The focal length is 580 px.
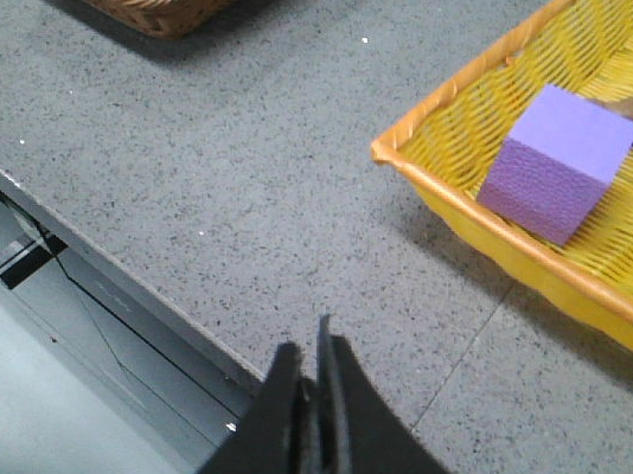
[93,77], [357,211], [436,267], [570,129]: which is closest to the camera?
[570,129]

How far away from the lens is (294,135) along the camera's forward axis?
1.432 ft

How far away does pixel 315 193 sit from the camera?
0.40m

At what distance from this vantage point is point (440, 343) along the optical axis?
33.8 cm

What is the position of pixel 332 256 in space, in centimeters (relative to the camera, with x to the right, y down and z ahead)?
(1.0, 1.2, 37.2)

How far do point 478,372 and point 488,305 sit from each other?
45 mm

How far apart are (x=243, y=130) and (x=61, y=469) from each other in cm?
94.2

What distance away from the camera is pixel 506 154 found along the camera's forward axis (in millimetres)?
337

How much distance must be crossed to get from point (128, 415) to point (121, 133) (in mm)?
874

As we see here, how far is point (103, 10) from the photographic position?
1.639ft

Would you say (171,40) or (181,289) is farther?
(171,40)

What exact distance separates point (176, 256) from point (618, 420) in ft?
0.87

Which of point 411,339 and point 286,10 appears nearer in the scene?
point 411,339

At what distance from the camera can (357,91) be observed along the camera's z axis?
467 millimetres

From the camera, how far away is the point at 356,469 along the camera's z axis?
2.84 inches

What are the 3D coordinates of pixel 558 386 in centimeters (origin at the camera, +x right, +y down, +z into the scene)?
(13.1, 8.1, 32.4)

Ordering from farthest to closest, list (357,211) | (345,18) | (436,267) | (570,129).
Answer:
(345,18), (357,211), (436,267), (570,129)

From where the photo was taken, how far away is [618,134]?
335mm

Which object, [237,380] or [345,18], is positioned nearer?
[237,380]

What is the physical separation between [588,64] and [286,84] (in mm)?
236

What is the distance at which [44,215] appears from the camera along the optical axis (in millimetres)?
399

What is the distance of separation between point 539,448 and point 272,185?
0.23 m

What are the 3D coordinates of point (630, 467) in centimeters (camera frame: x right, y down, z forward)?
(15.6, 11.5, 30.0)
